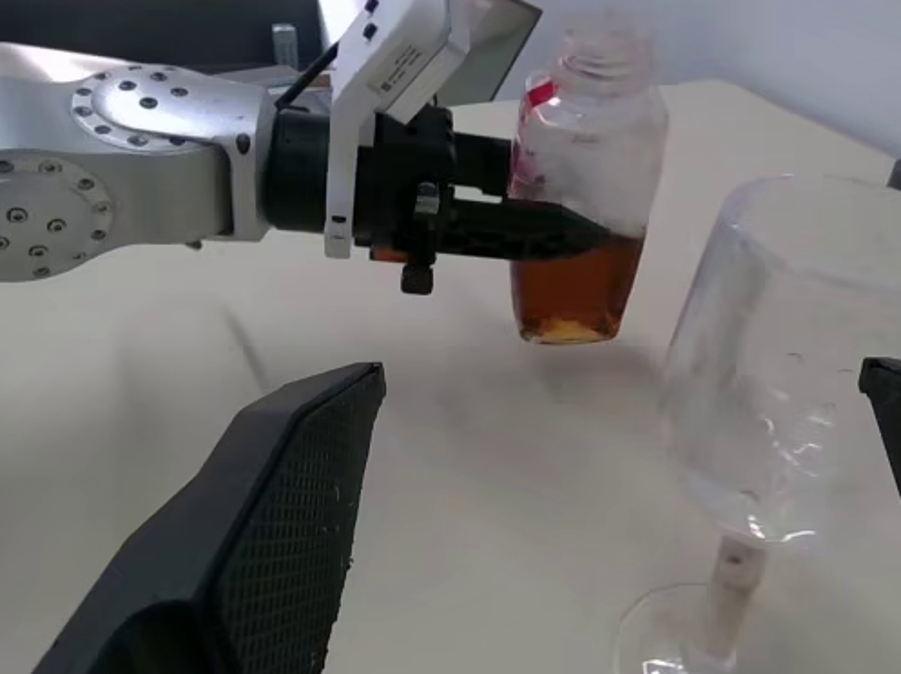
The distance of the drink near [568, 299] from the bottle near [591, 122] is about 8.8 cm.
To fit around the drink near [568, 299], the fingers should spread 5.7 cm.
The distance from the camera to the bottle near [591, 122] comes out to 28.2 cm.
